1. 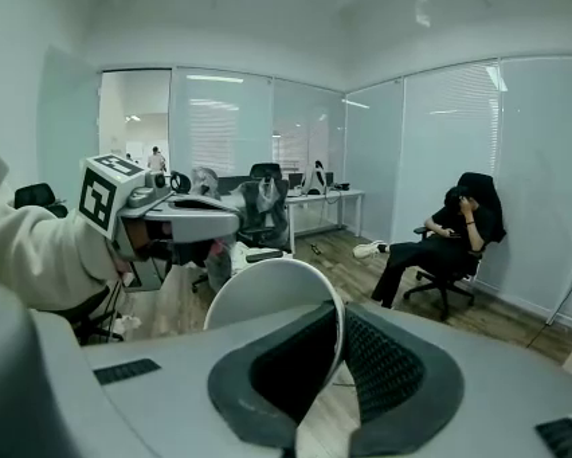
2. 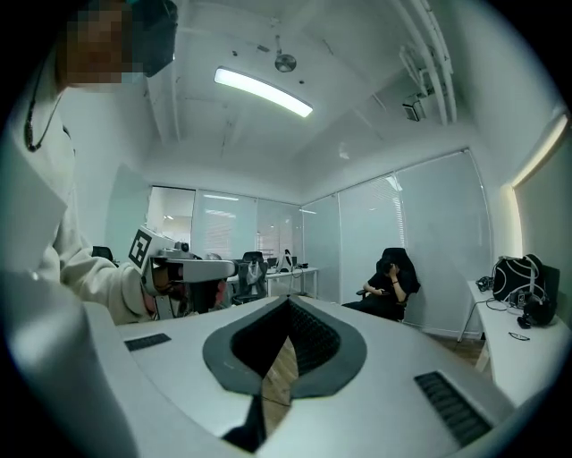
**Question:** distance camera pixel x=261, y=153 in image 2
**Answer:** 2.98 metres.

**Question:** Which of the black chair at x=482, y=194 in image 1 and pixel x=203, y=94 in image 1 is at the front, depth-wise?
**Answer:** The black chair at x=482, y=194 in image 1.

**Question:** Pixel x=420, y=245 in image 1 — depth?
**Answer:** 1.14 metres.

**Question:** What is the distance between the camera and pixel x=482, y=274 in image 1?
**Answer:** 1.40 metres.

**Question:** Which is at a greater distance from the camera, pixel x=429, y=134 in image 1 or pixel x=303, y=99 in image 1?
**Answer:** Pixel x=303, y=99 in image 1.

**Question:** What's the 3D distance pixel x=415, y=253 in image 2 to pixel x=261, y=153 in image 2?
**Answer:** 3.61 metres.

